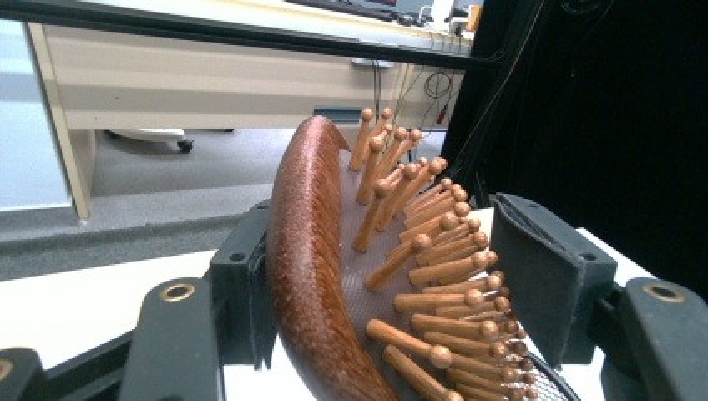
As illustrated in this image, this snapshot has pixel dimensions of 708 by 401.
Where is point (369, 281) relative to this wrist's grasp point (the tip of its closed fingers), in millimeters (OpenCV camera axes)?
(-6, 11, -29)

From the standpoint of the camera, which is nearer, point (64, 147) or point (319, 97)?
point (64, 147)

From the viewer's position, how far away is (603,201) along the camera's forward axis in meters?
1.218

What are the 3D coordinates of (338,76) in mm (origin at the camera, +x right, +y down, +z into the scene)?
(-62, -463, 1343)

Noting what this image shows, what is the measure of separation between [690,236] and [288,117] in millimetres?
1322

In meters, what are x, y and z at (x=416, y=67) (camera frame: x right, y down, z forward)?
(0.251, -0.541, 1.471)

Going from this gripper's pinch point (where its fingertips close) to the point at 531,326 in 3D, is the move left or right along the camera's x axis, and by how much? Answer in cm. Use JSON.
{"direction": "right", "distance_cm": 3.2}

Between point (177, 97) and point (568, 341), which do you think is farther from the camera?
point (177, 97)

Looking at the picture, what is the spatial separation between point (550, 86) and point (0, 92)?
5.430ft

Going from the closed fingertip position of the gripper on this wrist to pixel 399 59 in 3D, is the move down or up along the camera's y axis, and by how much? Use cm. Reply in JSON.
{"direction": "up", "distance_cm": 42.5}

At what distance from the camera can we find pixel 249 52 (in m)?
1.163

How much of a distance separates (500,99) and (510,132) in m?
0.162

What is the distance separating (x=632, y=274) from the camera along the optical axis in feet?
1.457

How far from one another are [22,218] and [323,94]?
1.050 m

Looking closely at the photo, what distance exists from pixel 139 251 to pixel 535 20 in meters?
1.455

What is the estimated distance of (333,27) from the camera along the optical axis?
121.2cm

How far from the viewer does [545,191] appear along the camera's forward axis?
1.399 meters

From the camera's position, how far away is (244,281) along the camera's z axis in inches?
2.75

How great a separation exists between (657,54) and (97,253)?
1.759 m

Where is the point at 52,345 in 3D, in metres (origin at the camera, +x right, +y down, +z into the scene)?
(-0.211, 0.100, 0.250)

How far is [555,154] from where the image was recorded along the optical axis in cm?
134.6

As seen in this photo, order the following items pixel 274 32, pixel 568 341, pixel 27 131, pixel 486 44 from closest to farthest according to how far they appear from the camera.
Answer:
pixel 568 341, pixel 274 32, pixel 27 131, pixel 486 44

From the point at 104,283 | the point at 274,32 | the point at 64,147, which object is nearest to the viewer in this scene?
the point at 104,283

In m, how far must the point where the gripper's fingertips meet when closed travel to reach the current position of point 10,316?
0.313

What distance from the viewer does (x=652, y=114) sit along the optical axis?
42.33 inches

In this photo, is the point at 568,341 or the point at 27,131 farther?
the point at 27,131

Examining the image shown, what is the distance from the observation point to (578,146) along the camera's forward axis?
4.165ft
